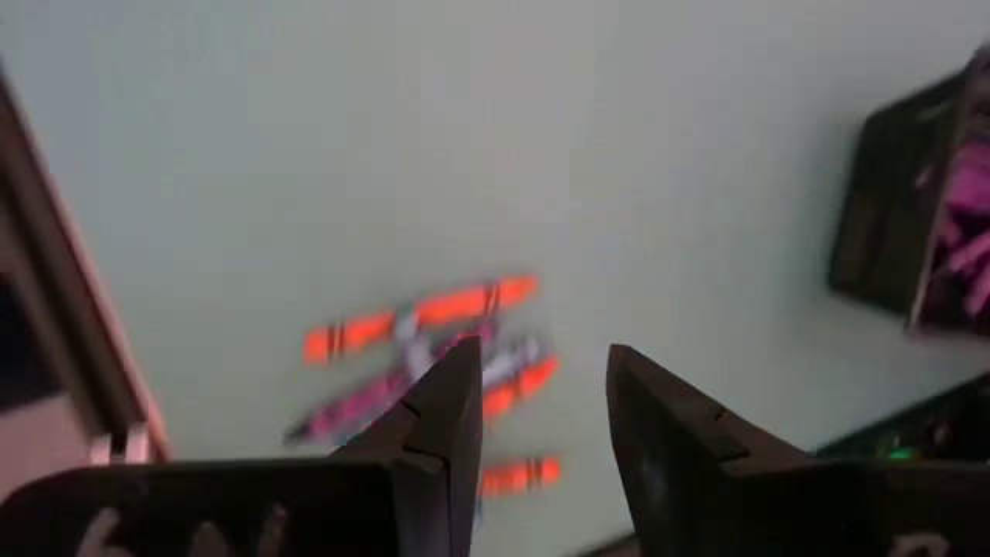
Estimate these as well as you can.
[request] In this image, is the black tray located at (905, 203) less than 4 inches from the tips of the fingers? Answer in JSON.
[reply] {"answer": false}
